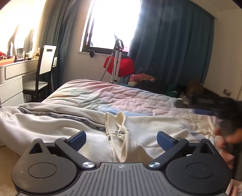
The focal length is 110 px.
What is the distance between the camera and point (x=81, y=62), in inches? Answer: about 71.1 in
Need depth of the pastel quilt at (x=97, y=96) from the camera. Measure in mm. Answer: about 568 mm
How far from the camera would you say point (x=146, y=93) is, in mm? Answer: about 808 mm
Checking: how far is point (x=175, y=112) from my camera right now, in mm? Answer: about 612 mm
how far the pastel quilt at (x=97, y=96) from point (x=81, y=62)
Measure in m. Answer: about 1.548 m
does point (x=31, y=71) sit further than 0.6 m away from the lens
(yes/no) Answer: yes
